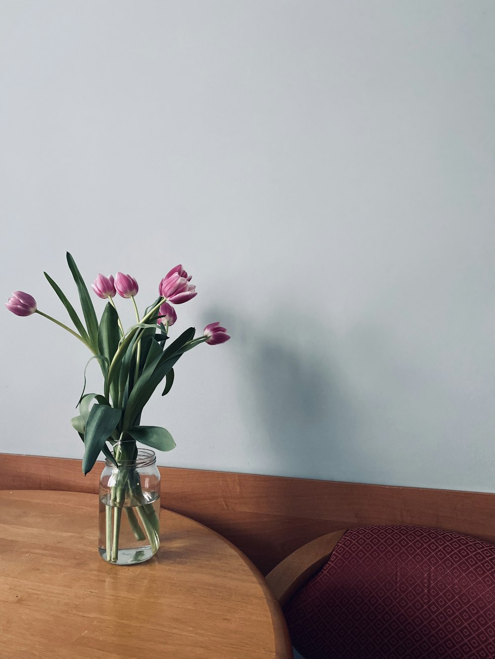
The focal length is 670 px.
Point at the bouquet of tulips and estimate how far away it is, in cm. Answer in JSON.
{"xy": [124, 373], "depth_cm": 82.0}
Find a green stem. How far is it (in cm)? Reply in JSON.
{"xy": [123, 349], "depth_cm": 80.2}
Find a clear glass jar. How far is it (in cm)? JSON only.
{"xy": [130, 509], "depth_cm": 79.3}
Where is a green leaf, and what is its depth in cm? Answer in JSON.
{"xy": [154, 377], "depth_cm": 81.7}
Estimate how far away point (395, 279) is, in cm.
91.9
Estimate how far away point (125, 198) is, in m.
1.029
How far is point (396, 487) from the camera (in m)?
0.915
